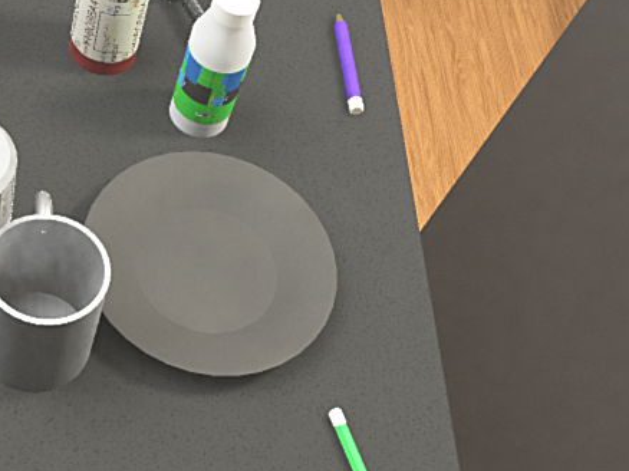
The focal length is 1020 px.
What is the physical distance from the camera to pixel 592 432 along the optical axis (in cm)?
112.6

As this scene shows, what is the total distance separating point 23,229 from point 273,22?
0.35 metres

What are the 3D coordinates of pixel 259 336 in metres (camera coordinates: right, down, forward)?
(-0.037, 0.067, 0.672)

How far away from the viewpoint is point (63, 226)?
583 mm

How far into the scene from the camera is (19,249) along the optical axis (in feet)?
1.95

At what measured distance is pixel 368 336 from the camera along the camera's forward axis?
0.71 meters

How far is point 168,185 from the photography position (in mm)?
713

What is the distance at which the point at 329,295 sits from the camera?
2.279 feet

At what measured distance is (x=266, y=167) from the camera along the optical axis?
76.4cm

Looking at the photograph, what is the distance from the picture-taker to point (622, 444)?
42.27 inches

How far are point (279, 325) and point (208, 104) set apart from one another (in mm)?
170

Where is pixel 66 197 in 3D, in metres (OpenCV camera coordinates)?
(-0.172, -0.026, 0.696)
